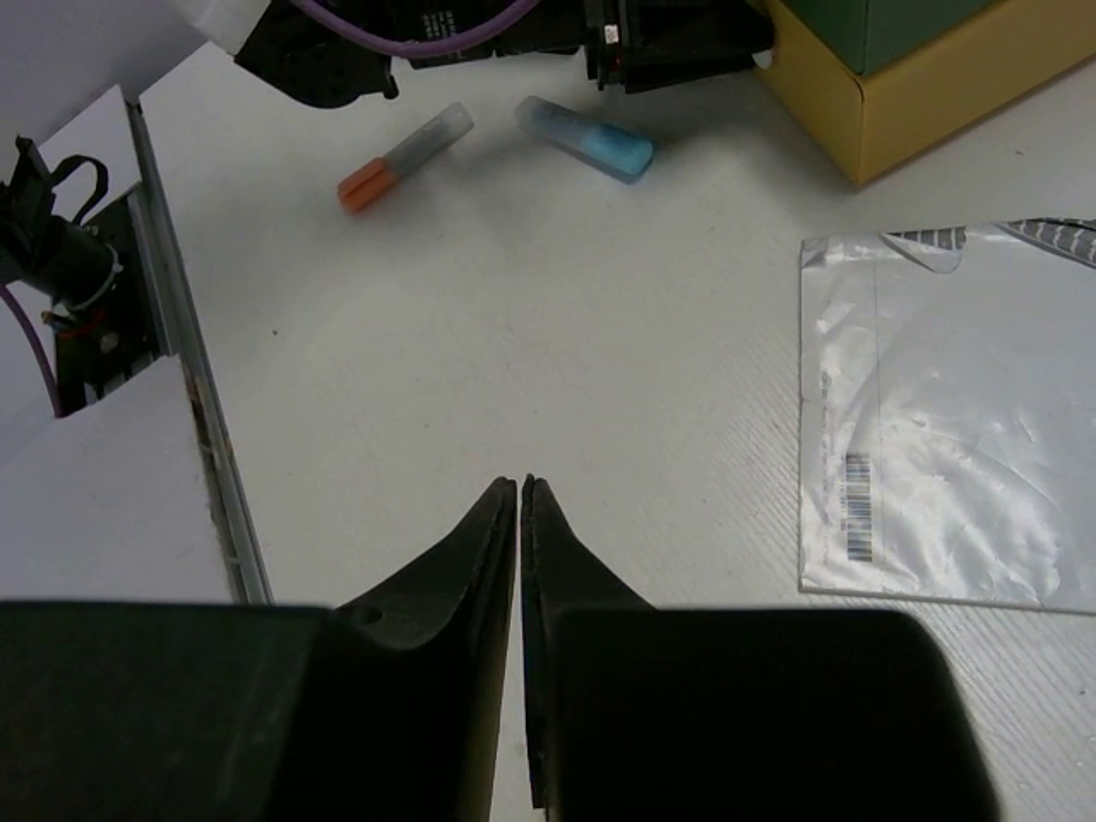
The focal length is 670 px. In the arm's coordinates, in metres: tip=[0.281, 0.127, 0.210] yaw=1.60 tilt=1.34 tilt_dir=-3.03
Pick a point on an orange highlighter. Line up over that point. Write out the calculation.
Orange highlighter: pixel (389, 170)
Going straight down, the gripper lands at: (673, 624)
Error right in the picture ≈ -0.185 m
Error up in the picture ≈ 0.336 m
Picture right, in the arm's axes = (cos(yaw), sin(yaw)) = (cos(1.60), sin(1.60)) = (-0.029, 1.000)
Picture up, in the arm's axes = (-sin(yaw), cos(yaw)) = (-1.000, -0.029)
Move = error right · picture right + error up · picture up = -0.185 · (-0.029, 1.000) + 0.336 · (-1.000, -0.029) = (-0.331, -0.195) m
Goal = tip + move = (0.281, 0.127) + (-0.331, -0.195) = (-0.050, -0.068) m
Distance to move = √((-0.331)² + (-0.195)²) = 0.384 m
Lined up before the move (within 0.02 m)? 0.384 ≥ 0.02, so no
